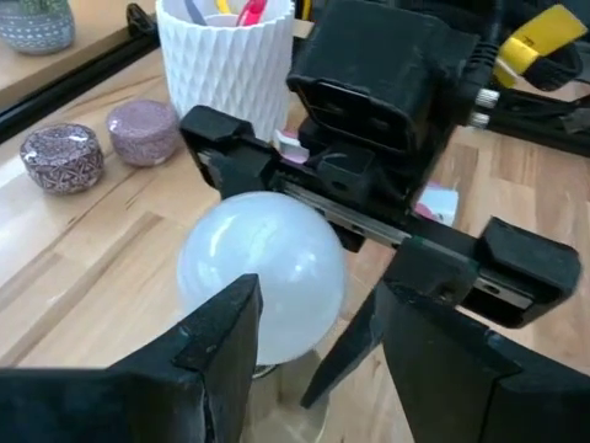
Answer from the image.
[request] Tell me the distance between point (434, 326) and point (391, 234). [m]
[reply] 0.108 m.
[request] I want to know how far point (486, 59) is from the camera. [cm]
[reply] 15.5 cm.
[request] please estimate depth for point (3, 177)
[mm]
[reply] 343 mm.
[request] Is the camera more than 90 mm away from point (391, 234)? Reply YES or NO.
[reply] YES.
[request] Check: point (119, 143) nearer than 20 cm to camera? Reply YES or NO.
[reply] NO.
